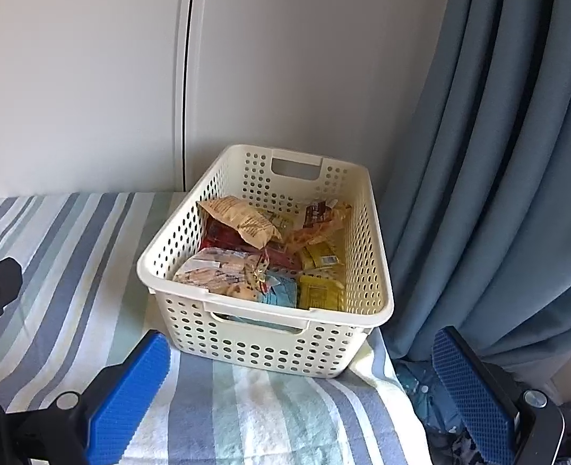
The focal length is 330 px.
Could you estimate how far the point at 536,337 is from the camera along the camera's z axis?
38.0 centimetres

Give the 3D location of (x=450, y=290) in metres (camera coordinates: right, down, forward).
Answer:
(0.250, 0.088, 0.449)

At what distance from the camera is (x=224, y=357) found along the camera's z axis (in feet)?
0.91

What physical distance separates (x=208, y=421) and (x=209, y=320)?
79 mm

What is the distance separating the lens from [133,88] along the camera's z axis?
1.363ft

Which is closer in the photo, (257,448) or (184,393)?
(257,448)

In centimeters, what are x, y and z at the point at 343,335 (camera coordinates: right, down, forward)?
(4.2, 7.5, 23.1)

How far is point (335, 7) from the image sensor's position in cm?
39.5

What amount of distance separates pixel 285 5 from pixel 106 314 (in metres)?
0.46

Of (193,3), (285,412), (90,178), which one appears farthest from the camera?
(90,178)

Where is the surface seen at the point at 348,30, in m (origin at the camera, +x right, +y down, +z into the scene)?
(0.090, -0.304, 0.420)

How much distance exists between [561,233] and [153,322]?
0.47 metres

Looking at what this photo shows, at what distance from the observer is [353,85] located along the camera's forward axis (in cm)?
48.0

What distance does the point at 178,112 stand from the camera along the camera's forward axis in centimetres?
45.5

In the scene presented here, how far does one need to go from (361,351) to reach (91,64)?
51.7 centimetres

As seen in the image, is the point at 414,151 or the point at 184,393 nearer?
the point at 184,393

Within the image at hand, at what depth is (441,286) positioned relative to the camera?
0.45 metres

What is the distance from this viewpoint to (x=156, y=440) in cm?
17.8

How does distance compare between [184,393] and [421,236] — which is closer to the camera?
[184,393]

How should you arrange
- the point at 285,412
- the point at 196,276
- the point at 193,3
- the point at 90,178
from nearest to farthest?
the point at 285,412 → the point at 196,276 → the point at 193,3 → the point at 90,178

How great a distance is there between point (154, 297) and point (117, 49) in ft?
1.14

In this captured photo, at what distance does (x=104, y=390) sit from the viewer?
69 mm

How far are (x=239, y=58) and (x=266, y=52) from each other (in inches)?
1.57
